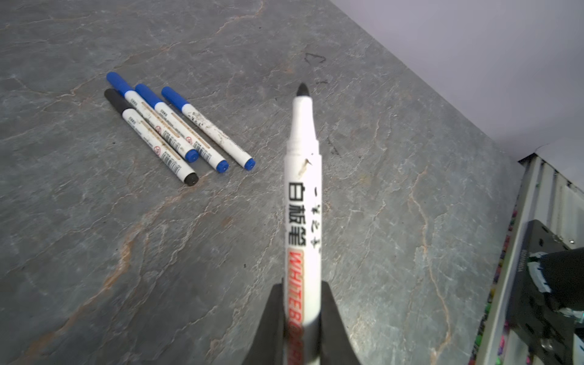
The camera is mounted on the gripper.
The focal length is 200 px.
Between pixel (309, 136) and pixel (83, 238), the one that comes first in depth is pixel (309, 136).
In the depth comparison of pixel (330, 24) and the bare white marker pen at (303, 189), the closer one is the bare white marker pen at (303, 189).
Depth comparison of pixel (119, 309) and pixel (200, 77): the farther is pixel (200, 77).
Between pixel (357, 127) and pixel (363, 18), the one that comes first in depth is pixel (357, 127).
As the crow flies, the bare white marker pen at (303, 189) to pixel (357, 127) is 11.3 inches.
